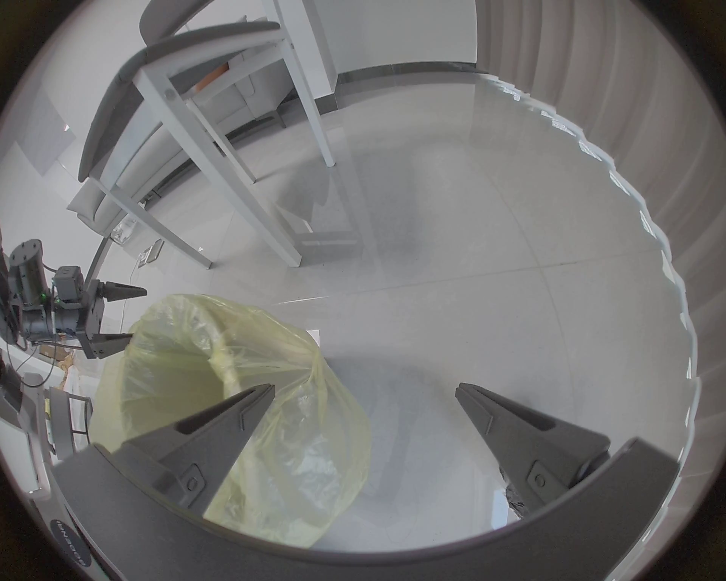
1. how far away is the spot at pixel column 332, row 280 from the camera in this shot
No need to be exact. Answer in a sentence.
The camera is 40 cm from the spot at pixel column 332, row 280.
2. Checking: how far is the spot at pixel column 264, row 132 from my camera right now? No need to be exact. Tell me briefly.
Roughly 93 cm from the viewpoint.
3. Quick check: how far is the spot at pixel column 532, row 320 from the spot at pixel column 396, row 468? No need to be exact. Tell me briefly.
Around 34 cm, point to point.
4. What depth would a depth sensor at the camera report for the spot at pixel column 396, row 468? No need to be exact. Tell me briefly.
About 24 cm.
5. For this image, determine the depth of the spot at pixel column 305, row 194. No need to be exact. Answer in a sentence.
Its depth is about 54 cm.
6. At what distance from the camera does the spot at pixel column 484, row 244 appear? No need to be exact. Tell me briefly.
Close to 36 cm.
7. What's the camera depth reading for the spot at pixel column 183, row 285? No need to be exact. Answer in a sentence.
It's 52 cm away.
8. What's the camera's distance to the spot at pixel column 532, row 320? No need to be exact. Tell me briefly.
Close to 28 cm.
